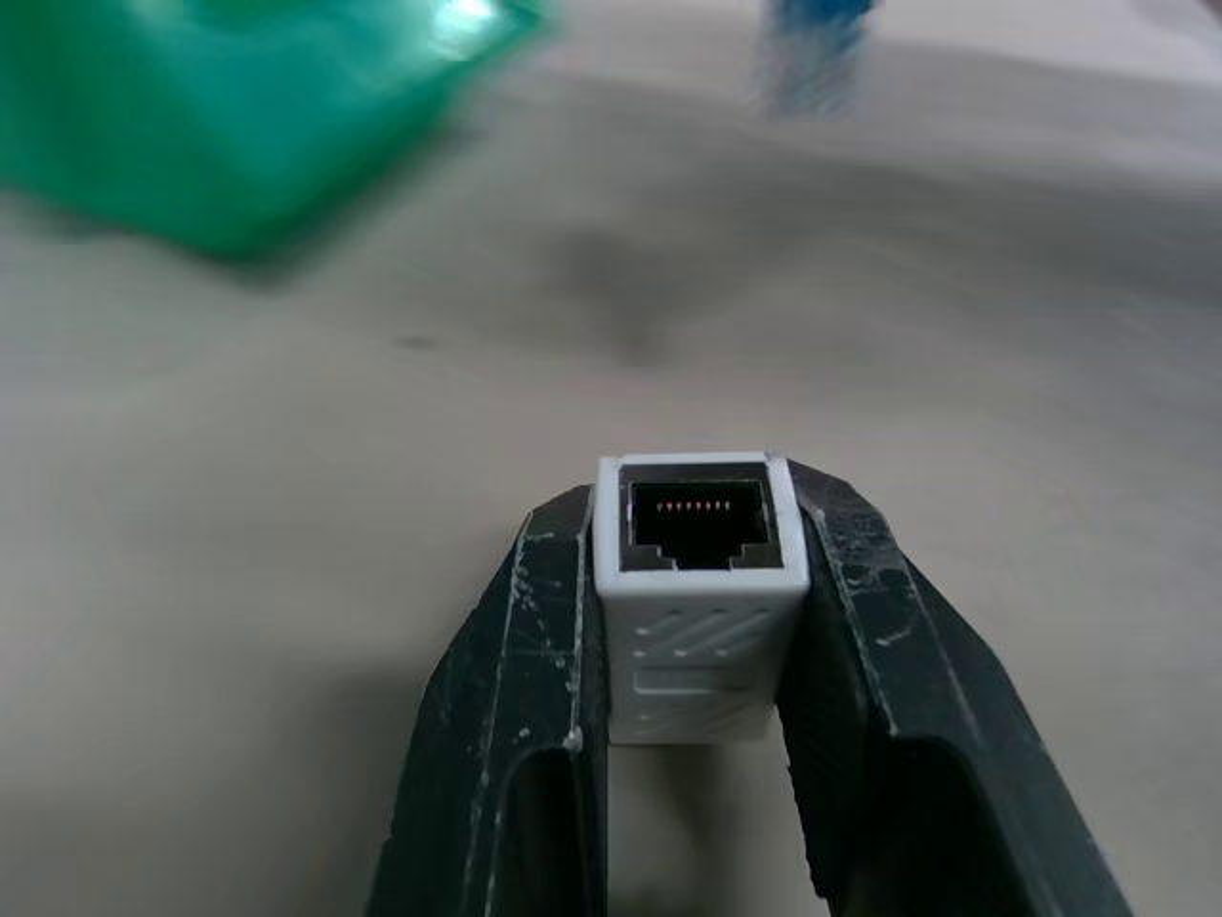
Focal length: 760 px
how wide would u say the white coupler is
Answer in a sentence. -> That'd be about 1.9 cm.
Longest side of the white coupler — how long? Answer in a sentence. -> I'd guess 3.4 cm.
